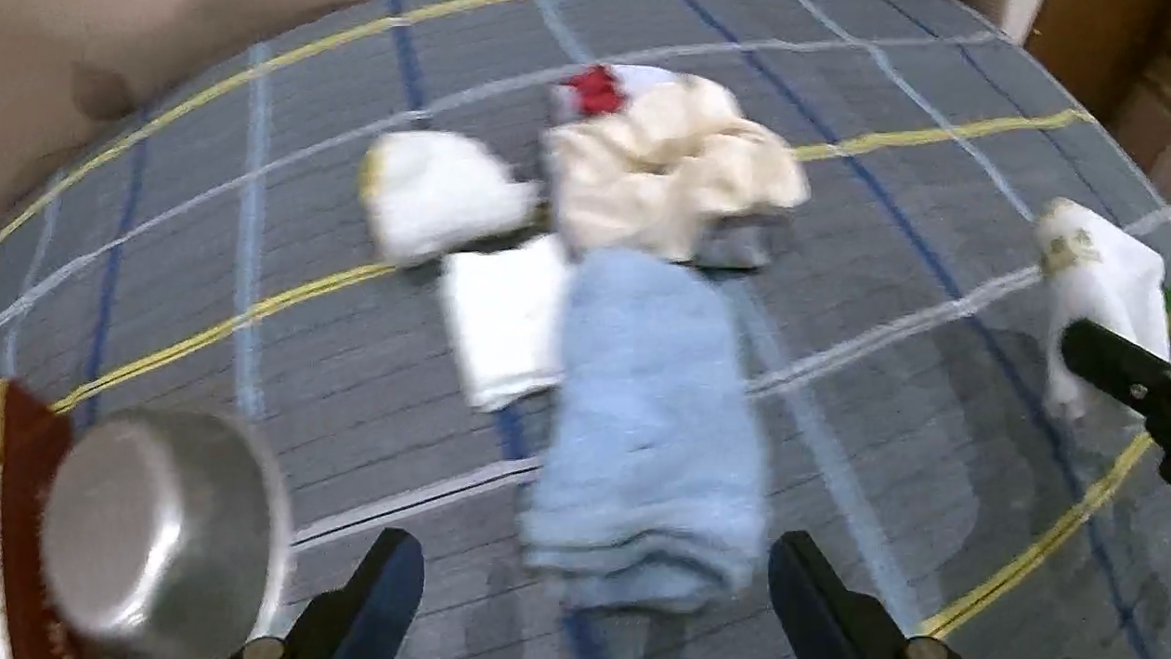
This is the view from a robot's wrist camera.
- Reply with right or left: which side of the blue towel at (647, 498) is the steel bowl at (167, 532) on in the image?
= left
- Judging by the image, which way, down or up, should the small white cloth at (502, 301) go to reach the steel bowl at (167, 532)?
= down
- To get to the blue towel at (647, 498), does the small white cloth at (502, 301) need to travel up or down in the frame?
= down
